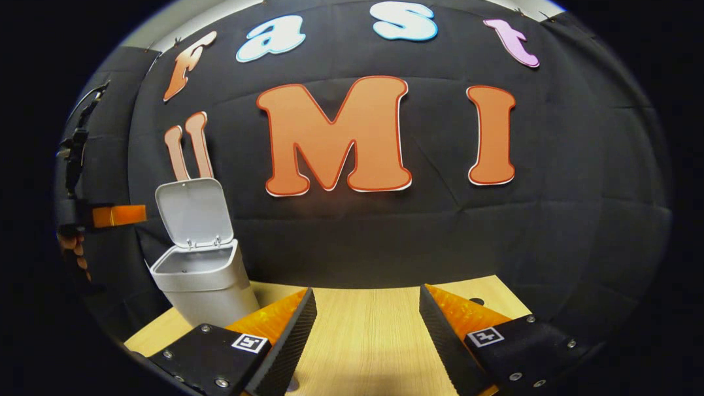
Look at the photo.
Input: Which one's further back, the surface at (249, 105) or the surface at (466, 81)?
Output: The surface at (249, 105).
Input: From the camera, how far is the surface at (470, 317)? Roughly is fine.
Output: Approx. 82 mm.
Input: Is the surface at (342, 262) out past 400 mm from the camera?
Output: Yes.
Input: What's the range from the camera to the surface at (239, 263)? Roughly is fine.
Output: Approx. 378 mm.
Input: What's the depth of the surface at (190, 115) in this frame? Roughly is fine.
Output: Approx. 456 mm.
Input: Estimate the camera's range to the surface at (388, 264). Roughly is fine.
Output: Approx. 536 mm.
